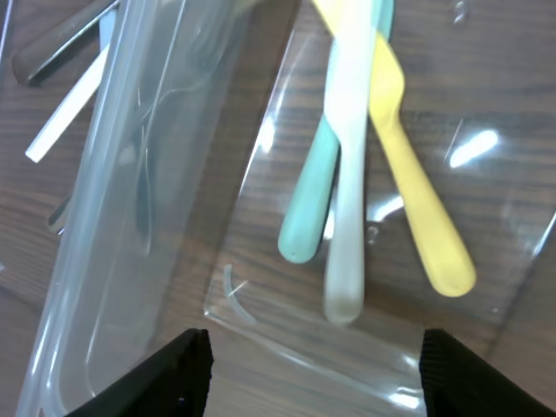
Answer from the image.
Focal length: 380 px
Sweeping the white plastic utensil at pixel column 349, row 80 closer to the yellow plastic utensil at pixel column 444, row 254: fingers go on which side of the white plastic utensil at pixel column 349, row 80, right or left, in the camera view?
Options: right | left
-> left
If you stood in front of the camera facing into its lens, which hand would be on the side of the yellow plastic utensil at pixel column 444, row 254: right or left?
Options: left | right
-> left
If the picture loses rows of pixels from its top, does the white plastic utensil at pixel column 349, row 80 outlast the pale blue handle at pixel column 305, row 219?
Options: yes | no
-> no
